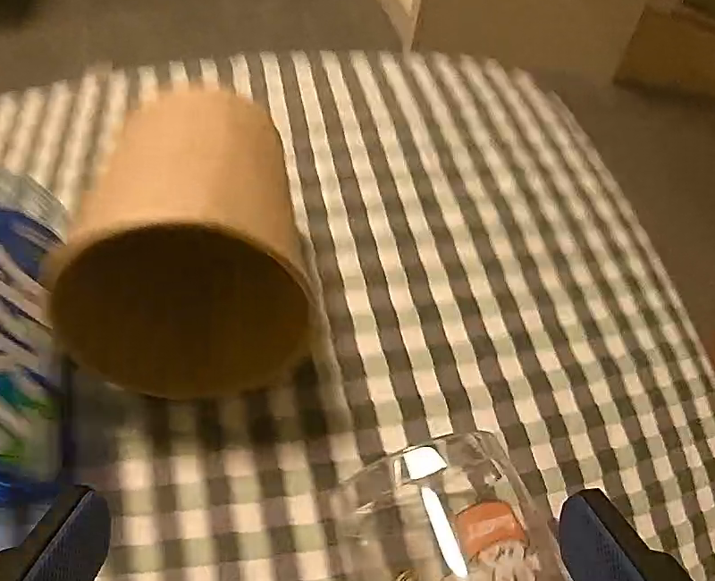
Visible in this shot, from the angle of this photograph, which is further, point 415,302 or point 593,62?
point 593,62

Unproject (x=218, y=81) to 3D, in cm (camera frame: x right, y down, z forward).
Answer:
(-8.3, -12.9, 31.3)

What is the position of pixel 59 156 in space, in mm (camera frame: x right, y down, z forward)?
(-163, -77, 266)

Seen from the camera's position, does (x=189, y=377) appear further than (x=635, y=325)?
No

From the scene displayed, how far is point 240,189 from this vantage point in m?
0.157

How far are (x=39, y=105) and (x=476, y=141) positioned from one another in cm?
26.8

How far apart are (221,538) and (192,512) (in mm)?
14

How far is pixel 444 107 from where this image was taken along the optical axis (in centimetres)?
32.3

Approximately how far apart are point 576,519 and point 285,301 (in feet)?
0.389

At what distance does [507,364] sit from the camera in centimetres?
22.6

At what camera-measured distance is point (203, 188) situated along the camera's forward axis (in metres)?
0.149

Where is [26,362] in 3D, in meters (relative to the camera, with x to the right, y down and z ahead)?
(-0.104, 0.021, 0.150)

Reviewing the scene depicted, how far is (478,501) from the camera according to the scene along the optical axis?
0.133 m

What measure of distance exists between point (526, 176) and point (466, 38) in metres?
1.112

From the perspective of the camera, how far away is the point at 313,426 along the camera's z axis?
20.0 centimetres

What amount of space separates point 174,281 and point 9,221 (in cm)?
6.9

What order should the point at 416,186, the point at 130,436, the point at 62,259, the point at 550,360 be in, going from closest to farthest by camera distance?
the point at 62,259 < the point at 130,436 < the point at 550,360 < the point at 416,186

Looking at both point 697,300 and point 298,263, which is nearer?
point 298,263

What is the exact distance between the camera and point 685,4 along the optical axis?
3.982ft

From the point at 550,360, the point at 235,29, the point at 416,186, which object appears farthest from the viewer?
the point at 235,29

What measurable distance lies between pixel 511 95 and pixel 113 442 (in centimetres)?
31.4

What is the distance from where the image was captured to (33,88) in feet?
3.705

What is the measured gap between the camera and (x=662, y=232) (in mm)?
1082
